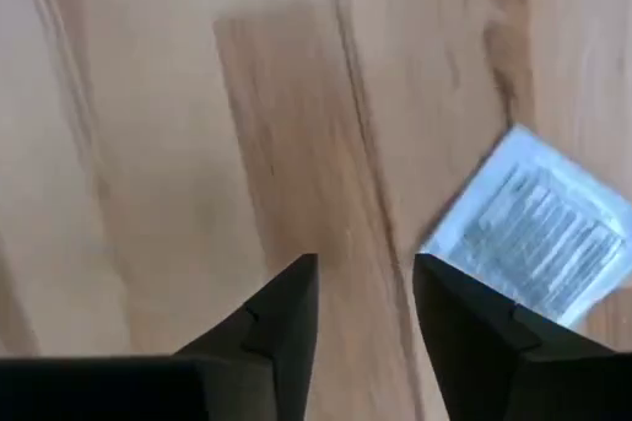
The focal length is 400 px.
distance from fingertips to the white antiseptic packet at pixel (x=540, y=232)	5.8 centimeters.
